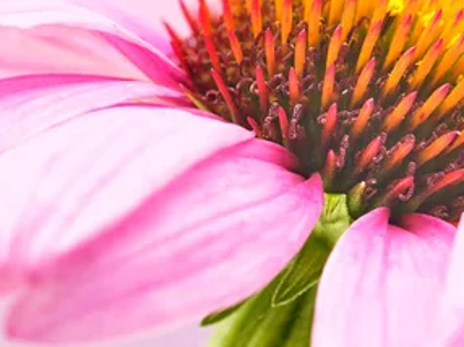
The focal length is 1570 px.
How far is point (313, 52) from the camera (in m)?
0.15
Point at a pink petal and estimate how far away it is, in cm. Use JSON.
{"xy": [176, 253], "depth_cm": 11.7}
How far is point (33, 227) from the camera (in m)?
0.11
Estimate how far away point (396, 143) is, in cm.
14.6
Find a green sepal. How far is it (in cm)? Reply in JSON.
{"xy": [300, 273], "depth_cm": 13.9}
